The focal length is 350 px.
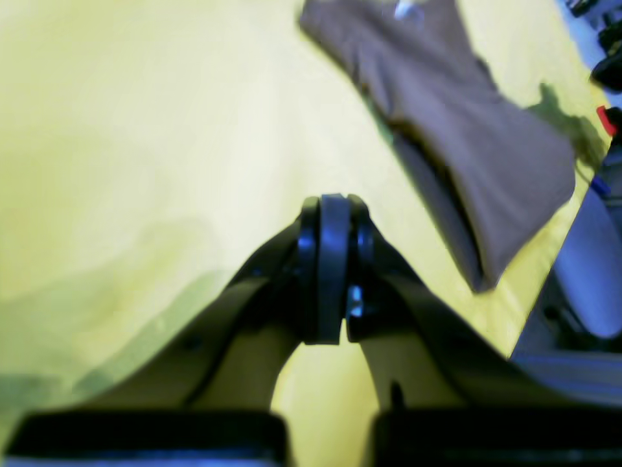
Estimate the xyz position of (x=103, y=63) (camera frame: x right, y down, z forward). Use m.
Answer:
(-0.104, -0.085, 0.181)

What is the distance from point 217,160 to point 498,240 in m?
0.245

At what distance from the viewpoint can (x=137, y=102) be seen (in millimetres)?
185

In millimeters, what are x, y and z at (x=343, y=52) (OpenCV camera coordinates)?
(25, -137, 267)

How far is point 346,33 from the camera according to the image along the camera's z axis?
0.274 meters

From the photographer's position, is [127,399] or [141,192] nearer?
[127,399]

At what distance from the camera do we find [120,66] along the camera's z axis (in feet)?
0.606

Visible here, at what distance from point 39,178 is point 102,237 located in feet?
0.114

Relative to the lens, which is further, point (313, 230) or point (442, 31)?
point (442, 31)

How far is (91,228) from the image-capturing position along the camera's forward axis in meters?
0.162

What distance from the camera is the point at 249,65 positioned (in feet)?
0.740

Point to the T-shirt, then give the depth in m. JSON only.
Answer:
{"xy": [457, 130], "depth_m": 0.316}

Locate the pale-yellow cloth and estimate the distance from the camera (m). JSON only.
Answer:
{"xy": [67, 130], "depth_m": 0.166}

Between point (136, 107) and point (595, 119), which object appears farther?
point (595, 119)

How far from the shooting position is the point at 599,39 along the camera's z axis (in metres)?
0.776

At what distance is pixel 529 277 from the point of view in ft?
1.129

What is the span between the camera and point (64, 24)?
0.176 meters

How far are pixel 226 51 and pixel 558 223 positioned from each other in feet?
1.349

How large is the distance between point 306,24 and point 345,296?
9.05 inches
